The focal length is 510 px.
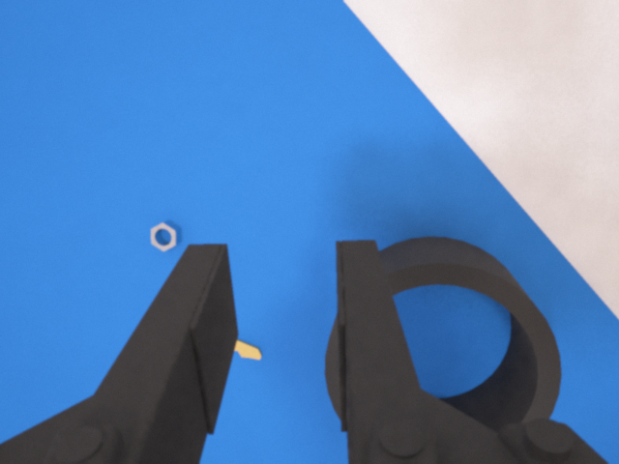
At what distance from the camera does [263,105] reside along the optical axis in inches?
9.48

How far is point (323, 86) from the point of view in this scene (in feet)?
0.77

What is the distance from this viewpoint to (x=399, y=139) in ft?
0.77

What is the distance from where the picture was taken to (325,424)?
0.27m

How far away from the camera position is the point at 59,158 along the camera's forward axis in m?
0.26

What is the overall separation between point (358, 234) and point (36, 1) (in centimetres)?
19.1

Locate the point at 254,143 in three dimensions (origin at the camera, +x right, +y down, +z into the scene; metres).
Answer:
(-0.026, -0.043, 0.245)

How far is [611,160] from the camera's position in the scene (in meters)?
0.22

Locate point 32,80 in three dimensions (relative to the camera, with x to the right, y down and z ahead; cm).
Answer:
(-13.8, -7.5, 25.7)

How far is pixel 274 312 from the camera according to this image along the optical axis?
262 millimetres

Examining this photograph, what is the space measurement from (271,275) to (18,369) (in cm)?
16.1

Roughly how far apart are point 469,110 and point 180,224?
0.15 meters

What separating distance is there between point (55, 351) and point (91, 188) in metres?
0.10

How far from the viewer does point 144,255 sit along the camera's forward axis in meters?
0.27

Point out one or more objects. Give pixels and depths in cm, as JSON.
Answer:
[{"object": "nut", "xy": [159, 239], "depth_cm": 26.0}]
